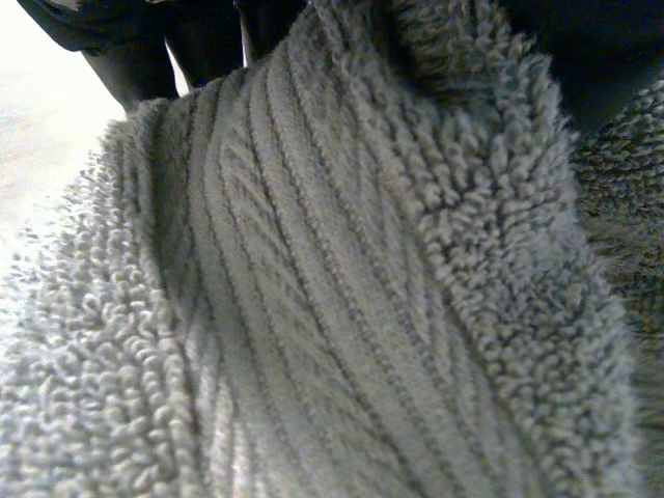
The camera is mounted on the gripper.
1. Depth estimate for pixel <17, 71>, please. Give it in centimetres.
55 centimetres
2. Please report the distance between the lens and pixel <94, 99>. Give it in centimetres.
57 centimetres
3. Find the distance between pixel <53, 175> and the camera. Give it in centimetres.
55 centimetres
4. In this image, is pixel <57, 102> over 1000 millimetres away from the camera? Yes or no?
No
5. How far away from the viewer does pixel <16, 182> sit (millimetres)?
542 millimetres
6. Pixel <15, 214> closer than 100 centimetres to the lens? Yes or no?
Yes
